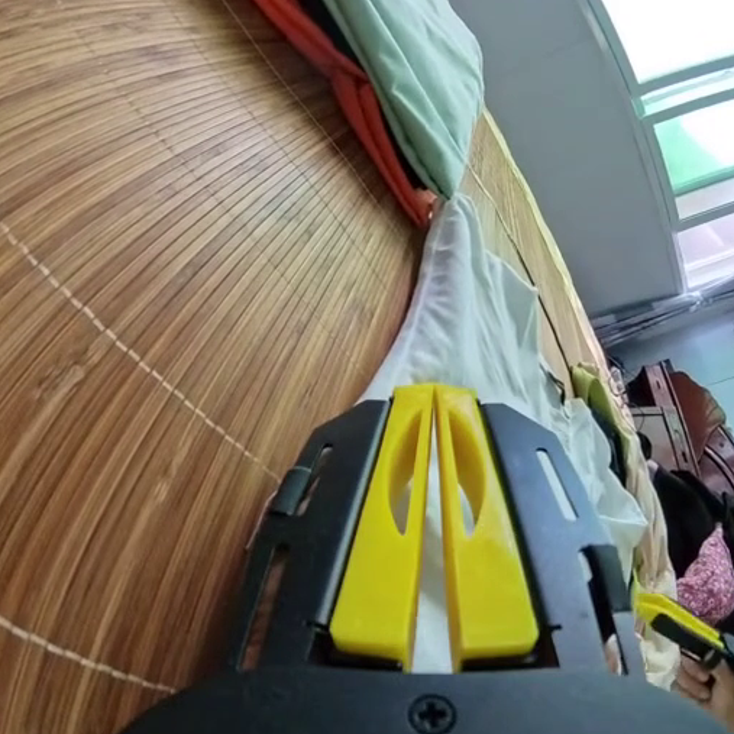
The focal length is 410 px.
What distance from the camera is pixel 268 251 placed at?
164 mm

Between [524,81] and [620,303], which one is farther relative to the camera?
[620,303]

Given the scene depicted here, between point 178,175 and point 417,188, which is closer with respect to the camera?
point 178,175

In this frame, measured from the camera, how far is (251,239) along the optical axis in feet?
0.519

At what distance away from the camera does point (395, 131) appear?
0.870ft

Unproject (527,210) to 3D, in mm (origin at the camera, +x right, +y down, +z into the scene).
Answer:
(446, -457, 1069)

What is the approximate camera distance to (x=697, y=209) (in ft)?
6.160

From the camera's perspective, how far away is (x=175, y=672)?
79mm

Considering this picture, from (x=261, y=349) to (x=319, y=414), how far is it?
34 millimetres

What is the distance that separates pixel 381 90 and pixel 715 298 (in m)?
2.911

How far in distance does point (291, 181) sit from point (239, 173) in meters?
0.035

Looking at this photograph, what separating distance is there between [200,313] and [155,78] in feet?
0.357

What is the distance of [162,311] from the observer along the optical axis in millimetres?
117

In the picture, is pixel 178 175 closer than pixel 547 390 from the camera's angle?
Yes

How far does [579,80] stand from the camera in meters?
1.582

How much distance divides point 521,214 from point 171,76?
914mm

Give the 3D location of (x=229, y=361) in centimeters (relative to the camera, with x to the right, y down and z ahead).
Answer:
(-4.5, -0.2, 13.2)

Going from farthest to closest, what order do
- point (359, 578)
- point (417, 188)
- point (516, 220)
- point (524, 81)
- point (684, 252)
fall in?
point (684, 252) > point (524, 81) > point (516, 220) > point (417, 188) > point (359, 578)

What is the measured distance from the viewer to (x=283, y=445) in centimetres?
13.9

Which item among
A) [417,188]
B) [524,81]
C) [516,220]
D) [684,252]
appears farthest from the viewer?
[684,252]

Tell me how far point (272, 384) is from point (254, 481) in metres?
0.036

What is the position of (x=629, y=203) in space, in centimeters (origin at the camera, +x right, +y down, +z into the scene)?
(145.0, -97.3, 192.5)

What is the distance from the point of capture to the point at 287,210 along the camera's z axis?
0.600 ft
